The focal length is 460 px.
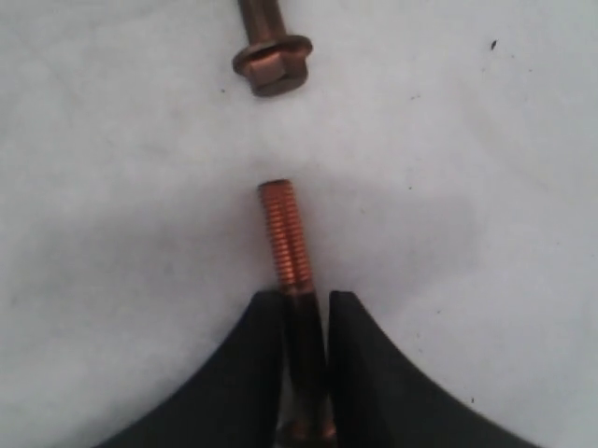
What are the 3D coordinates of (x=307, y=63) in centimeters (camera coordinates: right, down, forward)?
(0.2, -3.6, 11.6)

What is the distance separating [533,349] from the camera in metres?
0.14

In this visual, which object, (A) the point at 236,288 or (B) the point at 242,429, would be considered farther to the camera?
(A) the point at 236,288

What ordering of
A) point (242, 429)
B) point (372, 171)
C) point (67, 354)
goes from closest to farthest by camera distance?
point (242, 429), point (67, 354), point (372, 171)

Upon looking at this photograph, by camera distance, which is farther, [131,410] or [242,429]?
[131,410]

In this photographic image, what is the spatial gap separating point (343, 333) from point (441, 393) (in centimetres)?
2.5

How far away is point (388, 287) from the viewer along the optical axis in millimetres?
125

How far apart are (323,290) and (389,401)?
1.95 inches

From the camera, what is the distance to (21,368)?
0.313 ft

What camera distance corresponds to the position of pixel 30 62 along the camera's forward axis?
3.76 inches

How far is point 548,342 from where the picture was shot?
5.70 inches

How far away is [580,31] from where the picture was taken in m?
0.15

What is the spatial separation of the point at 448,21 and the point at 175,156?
3.34 inches

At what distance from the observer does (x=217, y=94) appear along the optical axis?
10.9 cm

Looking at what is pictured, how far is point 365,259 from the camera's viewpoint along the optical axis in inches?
4.83

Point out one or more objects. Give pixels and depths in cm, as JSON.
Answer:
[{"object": "copper bolt", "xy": [286, 232], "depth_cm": 10.8}]

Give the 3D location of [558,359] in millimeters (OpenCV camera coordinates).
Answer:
(81, 49, 146)

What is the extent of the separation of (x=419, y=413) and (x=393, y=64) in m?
0.09
